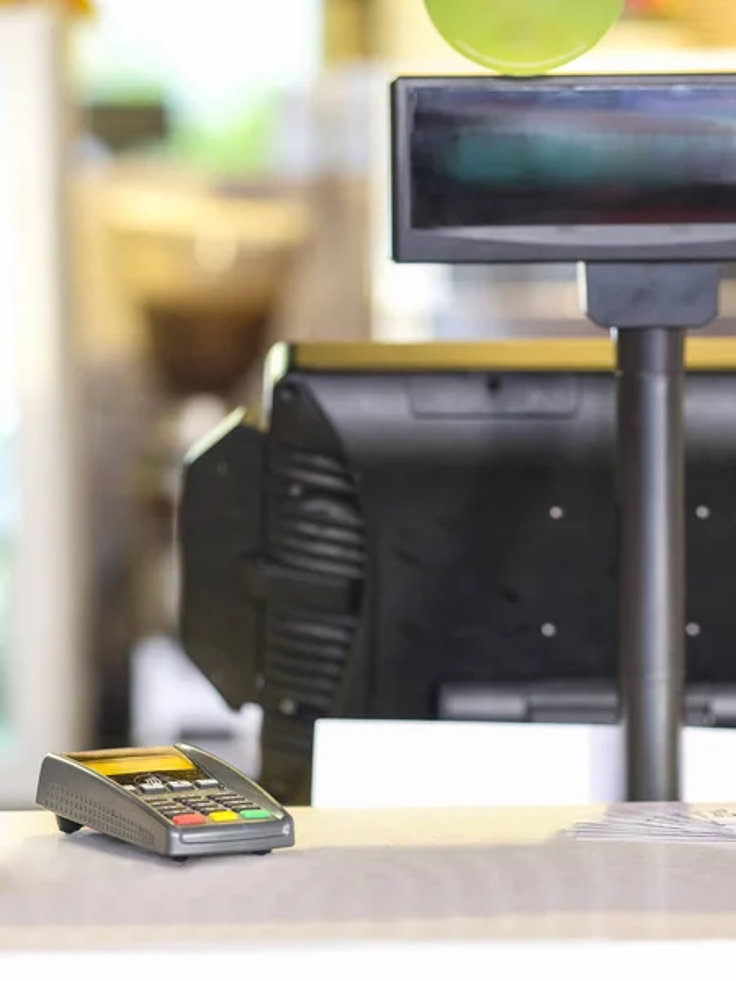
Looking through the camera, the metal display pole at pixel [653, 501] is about 168 cm away.
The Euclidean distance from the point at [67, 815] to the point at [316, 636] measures 30 cm.
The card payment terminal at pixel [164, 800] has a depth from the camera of 152 cm.
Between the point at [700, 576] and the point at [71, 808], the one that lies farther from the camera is the point at [700, 576].
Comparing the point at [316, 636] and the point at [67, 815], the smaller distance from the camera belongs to the point at [67, 815].
